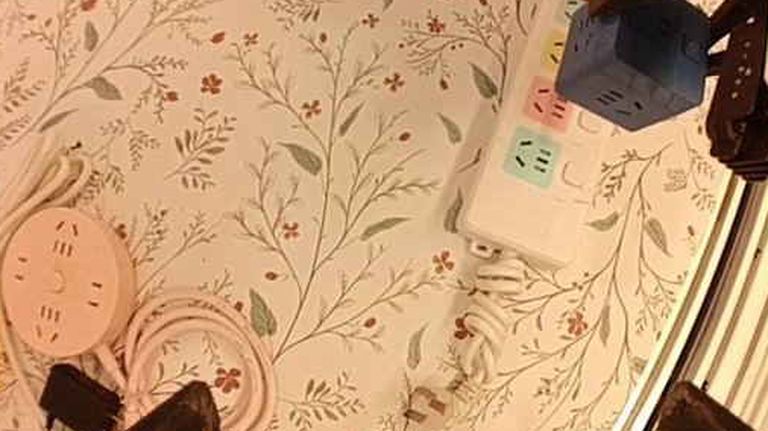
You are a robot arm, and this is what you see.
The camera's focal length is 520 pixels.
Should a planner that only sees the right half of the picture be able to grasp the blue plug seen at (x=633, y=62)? yes
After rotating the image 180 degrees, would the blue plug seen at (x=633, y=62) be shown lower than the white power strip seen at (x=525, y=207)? yes
